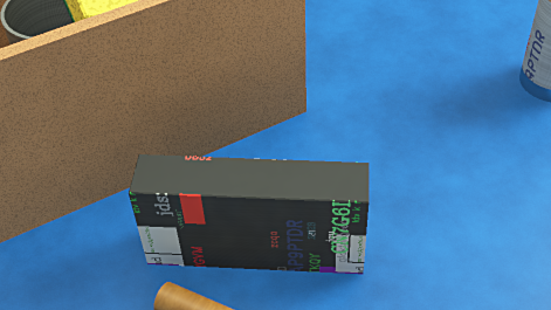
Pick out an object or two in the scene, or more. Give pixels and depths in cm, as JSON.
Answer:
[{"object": "box", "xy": [252, 213], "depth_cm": 57.3}]

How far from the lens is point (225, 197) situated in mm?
562

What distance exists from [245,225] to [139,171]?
8.7 centimetres

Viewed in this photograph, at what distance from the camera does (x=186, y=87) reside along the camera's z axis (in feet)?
2.133

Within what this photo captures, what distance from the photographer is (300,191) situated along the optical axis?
1.846 ft

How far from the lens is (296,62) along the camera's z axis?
0.699m

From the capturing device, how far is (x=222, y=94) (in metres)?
0.677

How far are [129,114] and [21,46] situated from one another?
109mm

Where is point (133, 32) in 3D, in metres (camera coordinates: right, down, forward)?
(-0.104, -0.090, 0.589)

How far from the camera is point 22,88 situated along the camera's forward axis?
570 millimetres

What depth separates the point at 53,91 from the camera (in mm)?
586

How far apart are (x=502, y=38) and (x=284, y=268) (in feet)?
1.187

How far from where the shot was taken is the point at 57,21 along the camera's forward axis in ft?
2.423

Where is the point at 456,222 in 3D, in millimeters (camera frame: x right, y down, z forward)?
(150, 56, 650)
